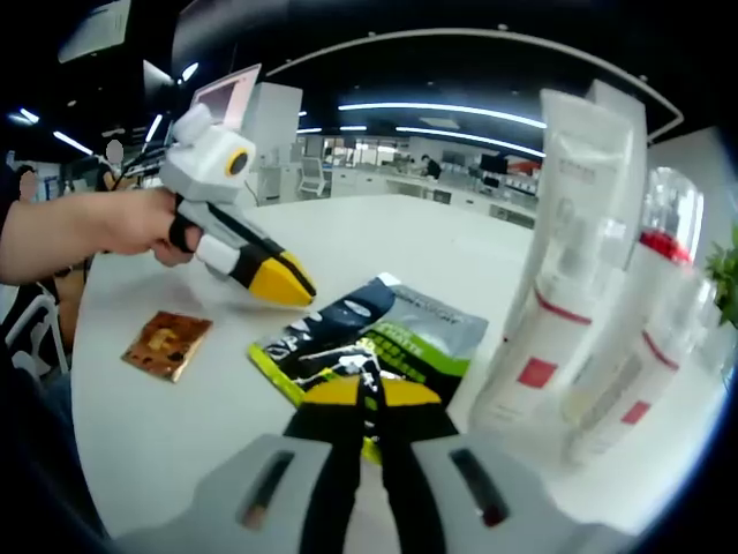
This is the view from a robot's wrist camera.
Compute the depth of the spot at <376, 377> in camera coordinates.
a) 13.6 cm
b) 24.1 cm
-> a
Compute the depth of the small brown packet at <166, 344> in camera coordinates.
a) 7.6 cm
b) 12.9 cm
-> b
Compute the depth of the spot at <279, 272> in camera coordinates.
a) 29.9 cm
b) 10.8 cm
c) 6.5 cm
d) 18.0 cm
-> d
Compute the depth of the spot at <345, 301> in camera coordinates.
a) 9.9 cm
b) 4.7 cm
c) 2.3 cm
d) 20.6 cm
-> d
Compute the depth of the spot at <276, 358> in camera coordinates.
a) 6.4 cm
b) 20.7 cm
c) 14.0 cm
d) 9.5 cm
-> c
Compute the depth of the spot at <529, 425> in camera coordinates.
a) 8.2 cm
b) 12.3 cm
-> a
